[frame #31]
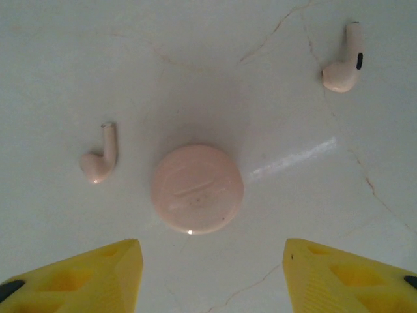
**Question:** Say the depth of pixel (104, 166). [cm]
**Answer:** 13.5 centimeters

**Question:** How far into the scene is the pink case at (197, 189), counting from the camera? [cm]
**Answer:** 12.8 centimeters

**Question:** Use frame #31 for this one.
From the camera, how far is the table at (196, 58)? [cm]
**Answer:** 12.7 centimeters

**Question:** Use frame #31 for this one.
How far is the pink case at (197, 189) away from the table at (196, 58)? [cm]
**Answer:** 6.5 centimeters

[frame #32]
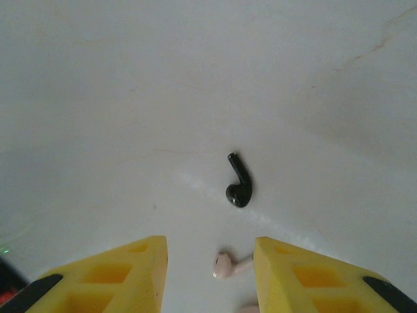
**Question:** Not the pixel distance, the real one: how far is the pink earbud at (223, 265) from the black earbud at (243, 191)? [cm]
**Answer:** 5.6 centimeters

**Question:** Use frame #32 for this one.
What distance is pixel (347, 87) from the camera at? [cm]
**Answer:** 12.0 centimeters

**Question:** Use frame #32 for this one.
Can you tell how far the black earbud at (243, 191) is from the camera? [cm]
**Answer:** 15.0 centimeters

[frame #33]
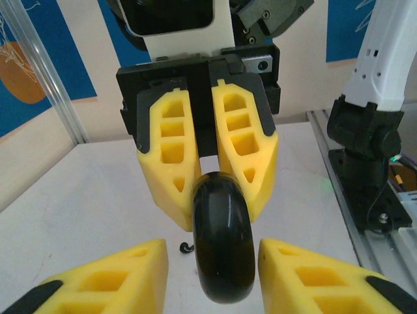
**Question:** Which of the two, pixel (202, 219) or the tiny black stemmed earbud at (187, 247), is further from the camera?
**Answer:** The tiny black stemmed earbud at (187, 247)

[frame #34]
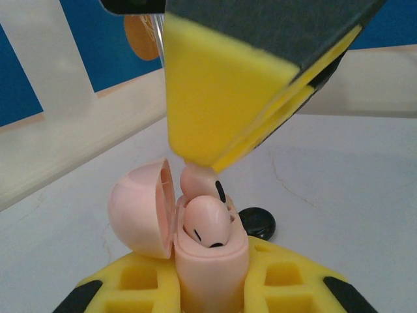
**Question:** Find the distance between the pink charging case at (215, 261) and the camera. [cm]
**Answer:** 6.4 centimeters

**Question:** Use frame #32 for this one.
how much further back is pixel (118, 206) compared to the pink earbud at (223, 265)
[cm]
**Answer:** 4.2 centimeters

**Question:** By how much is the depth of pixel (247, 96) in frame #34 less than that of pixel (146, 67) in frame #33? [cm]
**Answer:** 7.6 centimeters

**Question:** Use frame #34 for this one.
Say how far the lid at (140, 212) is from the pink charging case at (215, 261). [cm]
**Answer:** 2.2 centimeters

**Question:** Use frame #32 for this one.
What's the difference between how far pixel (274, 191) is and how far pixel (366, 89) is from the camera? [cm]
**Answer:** 3.1 centimeters

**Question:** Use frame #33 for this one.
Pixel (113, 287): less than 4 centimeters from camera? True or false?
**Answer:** False

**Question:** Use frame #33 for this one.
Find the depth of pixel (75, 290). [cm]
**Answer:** 6.1 centimeters

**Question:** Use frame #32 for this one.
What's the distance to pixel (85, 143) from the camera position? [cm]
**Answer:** 21.0 centimeters

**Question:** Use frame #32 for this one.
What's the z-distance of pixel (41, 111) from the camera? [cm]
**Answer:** 22.6 centimeters

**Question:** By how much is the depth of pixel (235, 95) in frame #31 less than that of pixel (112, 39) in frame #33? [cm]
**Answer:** 55.3 centimeters

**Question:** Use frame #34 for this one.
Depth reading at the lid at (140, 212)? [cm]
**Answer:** 6.5 centimeters

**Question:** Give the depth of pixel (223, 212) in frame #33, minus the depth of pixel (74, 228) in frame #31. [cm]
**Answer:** -7.1 centimeters

